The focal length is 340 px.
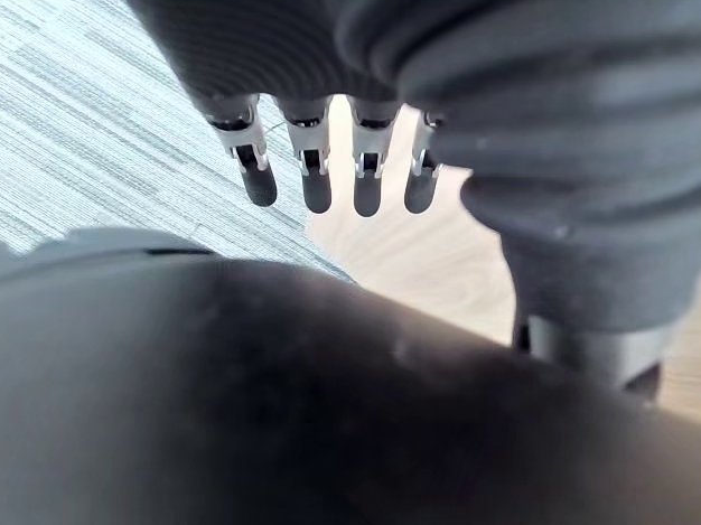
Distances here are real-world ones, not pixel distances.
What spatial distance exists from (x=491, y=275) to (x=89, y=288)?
304mm

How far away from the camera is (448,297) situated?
0.402 meters

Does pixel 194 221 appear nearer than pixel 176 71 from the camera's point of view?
No

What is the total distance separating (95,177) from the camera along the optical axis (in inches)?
23.71

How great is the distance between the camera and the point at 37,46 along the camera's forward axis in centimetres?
64.6

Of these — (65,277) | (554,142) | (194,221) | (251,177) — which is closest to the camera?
(554,142)

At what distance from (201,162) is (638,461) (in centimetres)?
71.3

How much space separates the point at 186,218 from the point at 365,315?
2.046 ft

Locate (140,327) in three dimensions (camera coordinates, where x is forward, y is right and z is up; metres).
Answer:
(0.067, -0.041, -0.013)

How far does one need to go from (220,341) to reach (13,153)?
77.3cm

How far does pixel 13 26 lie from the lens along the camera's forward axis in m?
0.647

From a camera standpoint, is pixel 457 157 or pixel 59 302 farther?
pixel 59 302

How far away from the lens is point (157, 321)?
71 mm

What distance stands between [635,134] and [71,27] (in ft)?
3.133

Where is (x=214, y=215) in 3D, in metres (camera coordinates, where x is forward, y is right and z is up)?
(0.626, -0.245, 0.084)

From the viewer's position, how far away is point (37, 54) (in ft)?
2.108

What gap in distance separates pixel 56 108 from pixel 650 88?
2.771 feet

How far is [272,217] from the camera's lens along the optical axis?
2.126 feet

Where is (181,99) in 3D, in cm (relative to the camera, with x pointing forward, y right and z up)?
(67.6, -32.4, 31.4)

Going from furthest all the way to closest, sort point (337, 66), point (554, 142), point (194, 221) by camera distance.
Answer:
point (194, 221) → point (337, 66) → point (554, 142)

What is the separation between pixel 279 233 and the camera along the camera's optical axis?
64.2 centimetres

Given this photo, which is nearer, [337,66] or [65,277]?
[337,66]

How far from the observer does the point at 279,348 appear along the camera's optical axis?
2.61 inches
